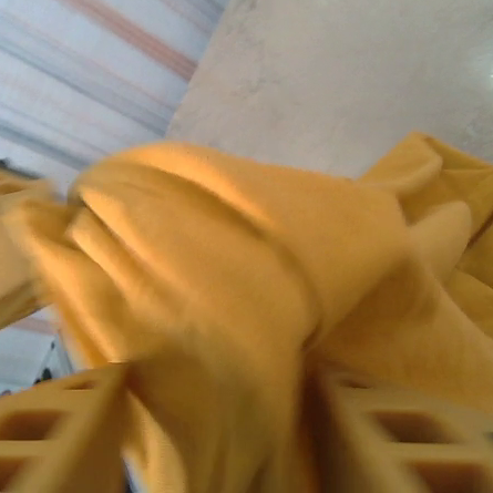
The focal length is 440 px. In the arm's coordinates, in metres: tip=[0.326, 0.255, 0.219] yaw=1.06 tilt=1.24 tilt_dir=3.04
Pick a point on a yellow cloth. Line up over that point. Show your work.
Yellow cloth: pixel (212, 268)
Going straight down, the gripper lands at: (218, 381)
Offset right in the picture ≈ 0.019 m
Offset up in the picture ≈ 0.014 m
Picture right, in the arm's axes = (cos(yaw), sin(yaw)) = (cos(1.06), sin(1.06)) = (0.489, 0.872)
Picture up, in the arm's axes = (-sin(yaw), cos(yaw)) = (-0.872, 0.489)
Move = offset right · picture right + offset up · picture up = 0.019 · (0.489, 0.872) + 0.014 · (-0.872, 0.489) = (-0.003, 0.023) m
Target = tip + move = (0.326, 0.255) + (-0.003, 0.023) = (0.323, 0.278) m
Distance to move = √((-0.003)² + 0.023²) = 0.023 m
Lined up before the move (within 0.02 m)? 0.023 ≥ 0.02, so no
